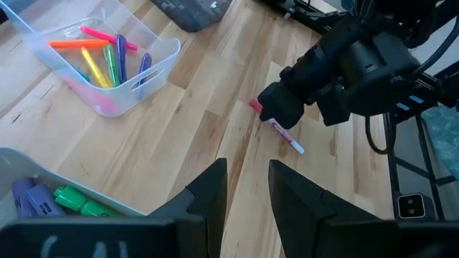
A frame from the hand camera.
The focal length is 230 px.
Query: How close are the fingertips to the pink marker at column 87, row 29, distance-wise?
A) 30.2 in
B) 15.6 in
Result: B
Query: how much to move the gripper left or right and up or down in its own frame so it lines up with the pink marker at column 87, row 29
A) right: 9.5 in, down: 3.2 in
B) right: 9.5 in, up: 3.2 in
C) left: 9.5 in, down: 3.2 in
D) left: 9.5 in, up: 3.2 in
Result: D
